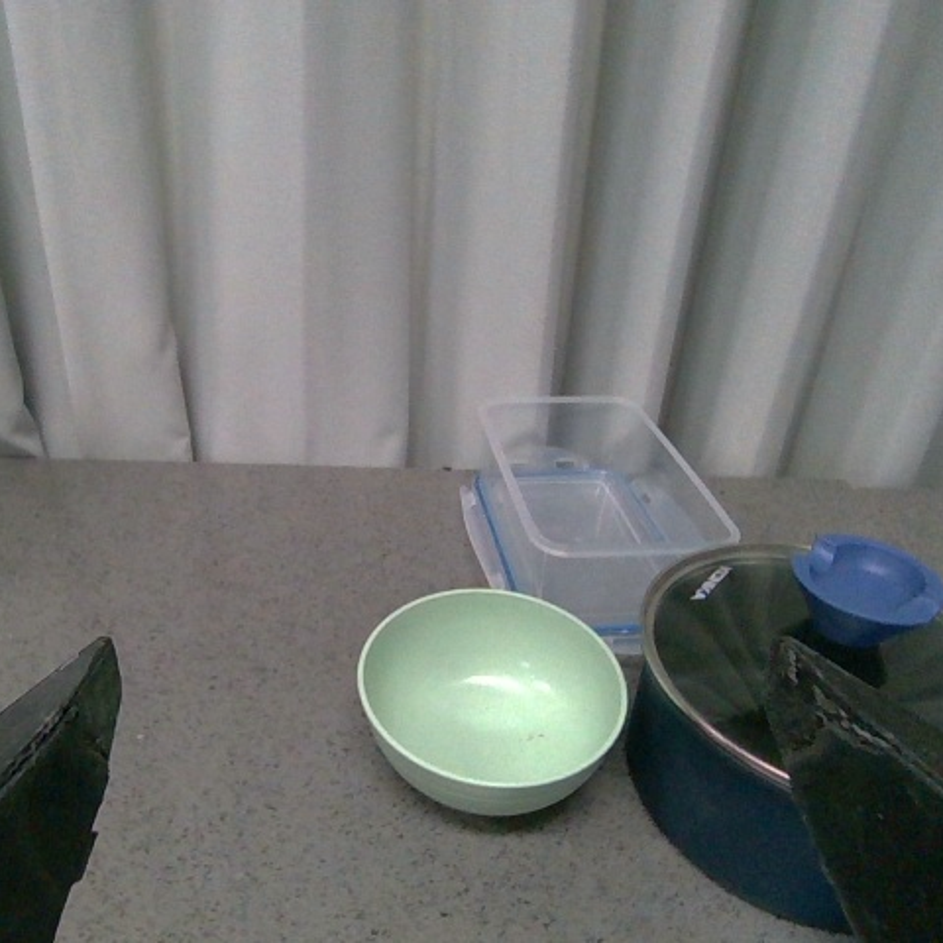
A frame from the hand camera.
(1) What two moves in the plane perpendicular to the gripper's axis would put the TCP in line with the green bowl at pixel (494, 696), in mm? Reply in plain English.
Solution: The sideways and vertical offset from the gripper's axis to the green bowl at pixel (494, 696) is 65 millimeters to the right and 256 millimeters down.
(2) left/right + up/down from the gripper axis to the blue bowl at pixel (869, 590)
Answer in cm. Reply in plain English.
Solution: The alignment correction needed for the blue bowl at pixel (869, 590) in gripper coordinates is 20.8 centimeters to the right and 13.6 centimeters down.
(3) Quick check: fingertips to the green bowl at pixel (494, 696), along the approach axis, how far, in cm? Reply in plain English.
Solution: The fingertips would draw even with the green bowl at pixel (494, 696) after a forward move of 24.5 centimeters.
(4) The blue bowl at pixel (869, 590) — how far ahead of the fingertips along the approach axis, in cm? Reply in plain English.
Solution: Ignoring sideways offset, the blue bowl at pixel (869, 590) is ahead of the fingertips along the gripper's axis by 18.8 centimeters.
